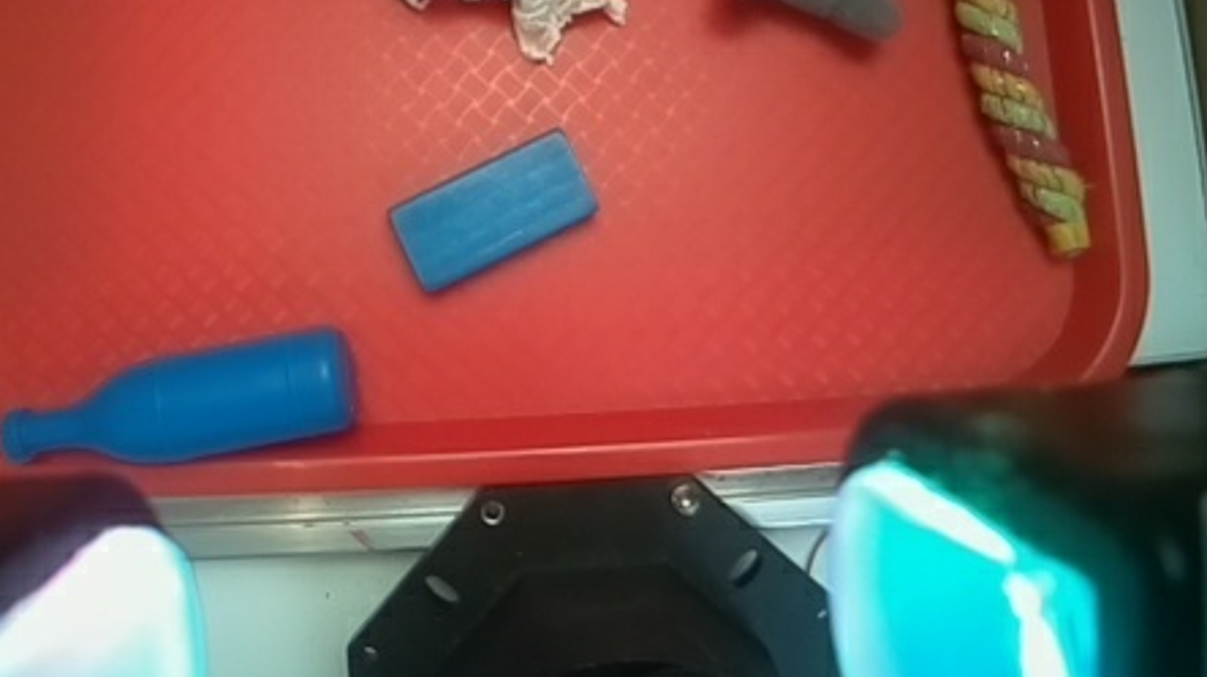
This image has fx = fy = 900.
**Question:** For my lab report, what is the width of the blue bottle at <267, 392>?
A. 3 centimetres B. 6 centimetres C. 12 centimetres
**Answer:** A.

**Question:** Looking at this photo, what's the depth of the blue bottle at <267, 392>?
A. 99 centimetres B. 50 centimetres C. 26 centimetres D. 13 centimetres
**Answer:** C.

